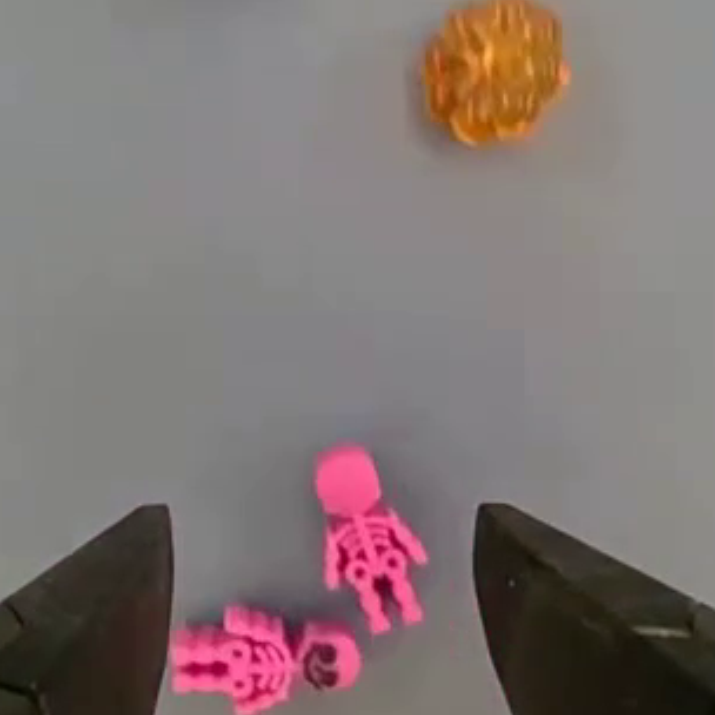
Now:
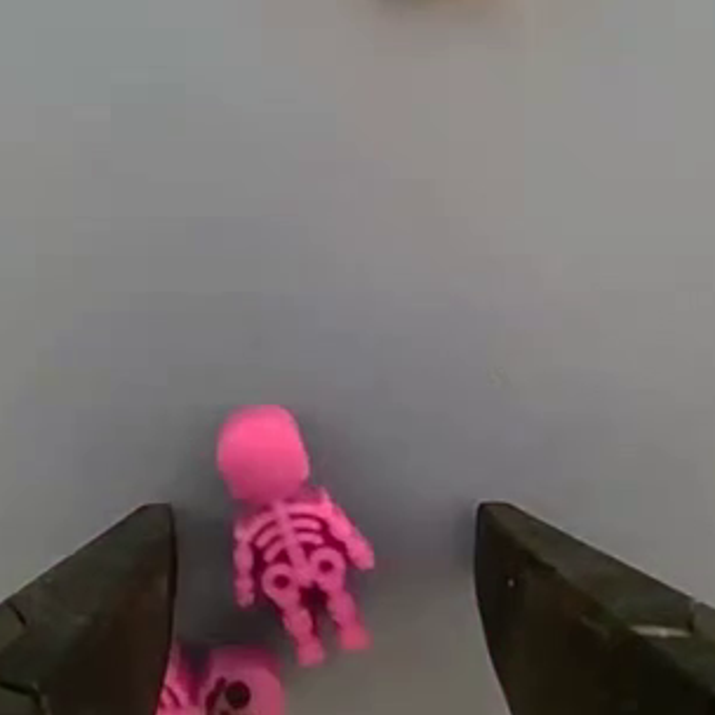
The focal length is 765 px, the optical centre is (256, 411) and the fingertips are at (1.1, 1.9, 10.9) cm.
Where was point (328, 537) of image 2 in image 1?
[394, 541]
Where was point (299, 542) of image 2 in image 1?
[374, 544]
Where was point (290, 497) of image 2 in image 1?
[367, 512]
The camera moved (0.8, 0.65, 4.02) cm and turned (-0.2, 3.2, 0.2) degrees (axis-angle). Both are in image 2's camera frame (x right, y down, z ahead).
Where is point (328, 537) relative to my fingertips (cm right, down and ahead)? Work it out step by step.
In image 1: (394, 541)
Lens distortion: small
Corrected for the turn = (394, 541) rotated by (0.2, -3.2, -0.2) degrees = (351, 537)
Shift in x = 351 − 328 = 23 px
Pixels from centre = 351 − 256 = 95 px
Depth = (focal length × move right − pixels from centre × move ahead) ÷ shift = (765 × 0.8 − 95 × 4.02) ÷ 23 = (612 − 381.9) ÷ 23 = 230.1 ÷ 23 = 10.0 cm
Right of the camera = (x − centre x) × depth ÷ focal length = (328 − 256) × 10.0 ÷ 765 = 0.9 cm
Down from the camera = (y − centre y) × depth ÷ focal length = (537 − 411) × 10.0 ÷ 765 = 1.6 cm
Offset = (right, down, depth) − fingertips = (0.9, 1.6, 10.0) − (1.1, 1.9, 10.9) = (-0.2, -0.3, -0.9) cm
Between the fingers? yes
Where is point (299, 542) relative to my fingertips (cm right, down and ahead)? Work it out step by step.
In image 1: (374, 544)
Lens distortion: small
Corrected for the turn = (374, 544) rotated by (0.2, -3.2, -0.2) degrees = (331, 540)
Shift in x = 331 − 299 = 32 px
Pixels from centre = 331 − 256 = 75 px
Depth = (focal length × move right − pixels from centre × move ahead) ÷ shift = (765 × 0.8 − 75 × 4.02) ÷ 32 = (612 − 301.5) ÷ 32 = 310.5 ÷ 32 = 9.7 cm
Right of the camera = (x − centre x) × depth ÷ focal length = (299 − 256) × 9.7 ÷ 765 = 0.5 cm
Down from the camera = (y − centre y) × depth ÷ focal length = (542 − 411) × 9.7 ÷ 765 = 1.7 cm
Offset = (right, down, depth) − fingertips = (0.5, 1.7, 9.7) − (1.1, 1.9, 10.9) = (-0.6, -0.2, -1.2) cm
Between the fingers? yes
